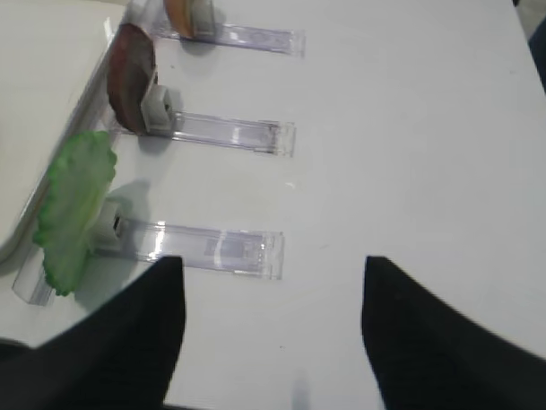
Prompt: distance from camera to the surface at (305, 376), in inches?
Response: 12.1 in.

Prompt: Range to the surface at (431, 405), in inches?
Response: 3.1 in.

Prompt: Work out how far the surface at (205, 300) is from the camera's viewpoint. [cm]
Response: 33.1 cm.

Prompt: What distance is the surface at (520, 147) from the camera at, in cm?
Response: 44.1 cm.

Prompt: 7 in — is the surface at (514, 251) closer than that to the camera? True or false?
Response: False.

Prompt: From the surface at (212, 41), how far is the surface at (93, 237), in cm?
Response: 27.7 cm.

